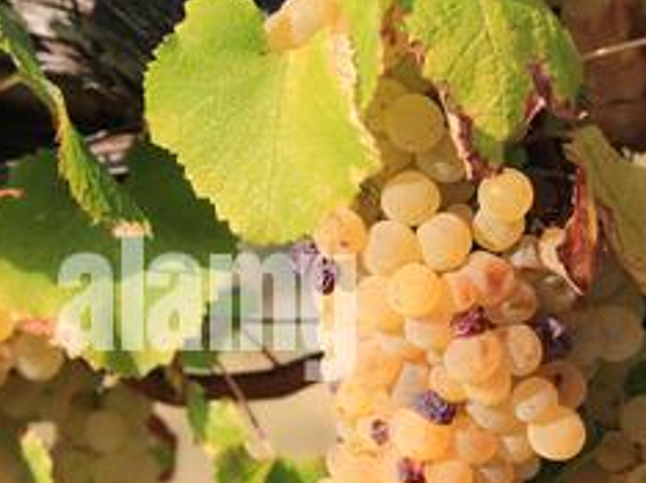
- What depth would a depth sensor at the camera report for the yellowing leaf at (258, 120)? Measure in centimeters. Return JSON.
- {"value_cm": 84.8}
- what is distance of the spot at pixel (53, 396) to the camera
Measure in centimeters. Return JSON.
- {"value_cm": 105.9}
- For the log: distance between the yellowing leaf at (258, 120) and the spot at pixel (53, 396)? Measure in centimeters. Return JSON.
- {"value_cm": 23.4}
